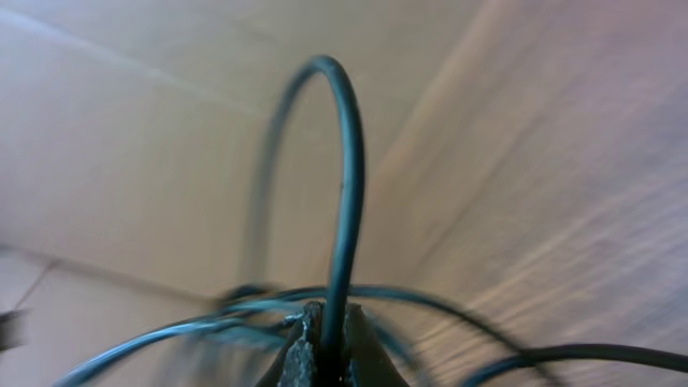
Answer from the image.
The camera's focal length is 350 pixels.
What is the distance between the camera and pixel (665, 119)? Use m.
0.234
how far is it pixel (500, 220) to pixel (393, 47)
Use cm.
34.1
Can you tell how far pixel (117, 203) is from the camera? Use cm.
78.6
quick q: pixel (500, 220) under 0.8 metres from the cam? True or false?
True.
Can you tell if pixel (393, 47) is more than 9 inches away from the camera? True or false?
True.
